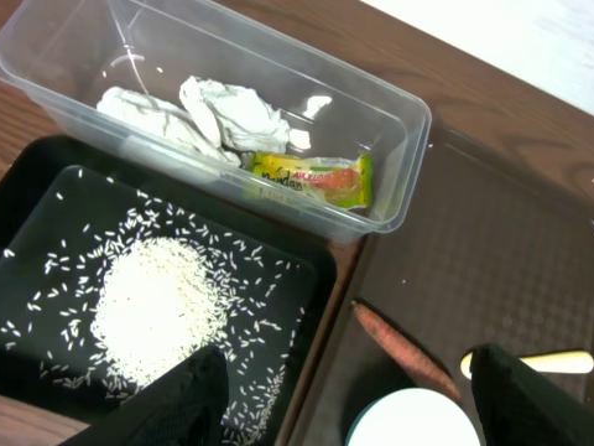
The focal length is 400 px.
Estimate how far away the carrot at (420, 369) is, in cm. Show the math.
Physical size ≈ 12.8 cm
Endpoints: (354, 309), (457, 402)
Size in the image = √((457 - 354)² + (402 - 309)²) = 139 px
Depth = focal length × physical size / size in the image = 400 × 12.8 / 139 = 36.8 cm
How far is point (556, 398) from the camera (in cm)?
6.6
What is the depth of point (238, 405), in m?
0.339
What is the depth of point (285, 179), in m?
0.392
